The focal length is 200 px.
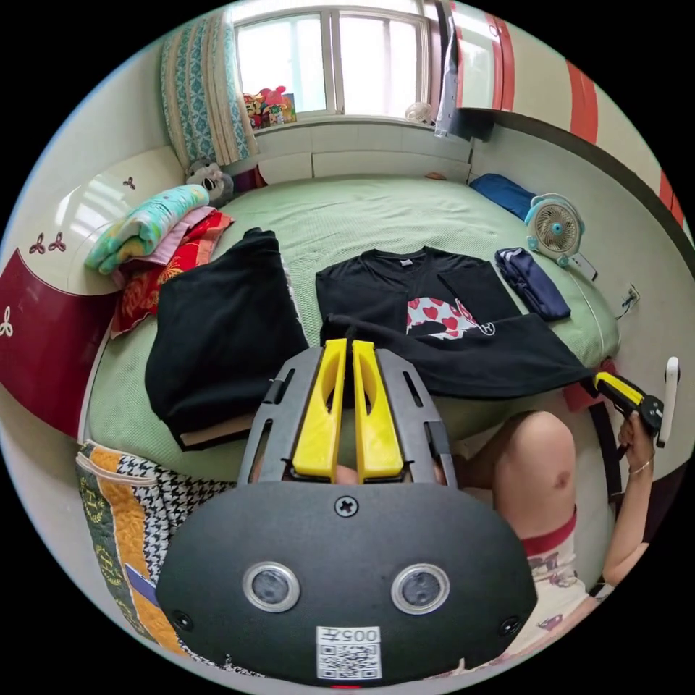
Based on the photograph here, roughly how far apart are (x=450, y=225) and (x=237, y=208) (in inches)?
44.60

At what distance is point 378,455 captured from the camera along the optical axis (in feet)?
0.21

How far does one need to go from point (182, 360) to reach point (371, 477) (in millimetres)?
288

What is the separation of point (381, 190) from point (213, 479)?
141.1 cm

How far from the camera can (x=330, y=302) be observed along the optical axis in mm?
443

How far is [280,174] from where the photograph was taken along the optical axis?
1.07 metres

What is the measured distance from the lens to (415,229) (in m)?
0.63

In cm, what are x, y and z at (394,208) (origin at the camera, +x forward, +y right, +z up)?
(77.1, 19.8, 64.4)

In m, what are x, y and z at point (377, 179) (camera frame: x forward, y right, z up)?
(1.078, 0.180, 1.156)

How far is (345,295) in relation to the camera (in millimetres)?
455

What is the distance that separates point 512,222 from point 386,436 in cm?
136.6

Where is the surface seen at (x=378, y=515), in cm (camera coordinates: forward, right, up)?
(4.4, 0.7, -4.4)

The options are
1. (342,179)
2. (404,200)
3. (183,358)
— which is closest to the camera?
(183,358)

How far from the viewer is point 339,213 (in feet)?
2.40

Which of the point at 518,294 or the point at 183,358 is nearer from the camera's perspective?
the point at 183,358

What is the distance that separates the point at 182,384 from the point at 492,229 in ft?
3.74

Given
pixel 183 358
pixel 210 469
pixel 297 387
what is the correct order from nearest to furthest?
1. pixel 297 387
2. pixel 183 358
3. pixel 210 469

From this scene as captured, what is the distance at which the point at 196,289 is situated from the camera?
0.962 feet

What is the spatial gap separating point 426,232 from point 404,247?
0.16 meters

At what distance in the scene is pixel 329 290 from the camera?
46.1cm

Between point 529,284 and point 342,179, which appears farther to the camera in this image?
point 342,179

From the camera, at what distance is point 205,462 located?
29.2 cm

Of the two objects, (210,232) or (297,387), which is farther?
(210,232)
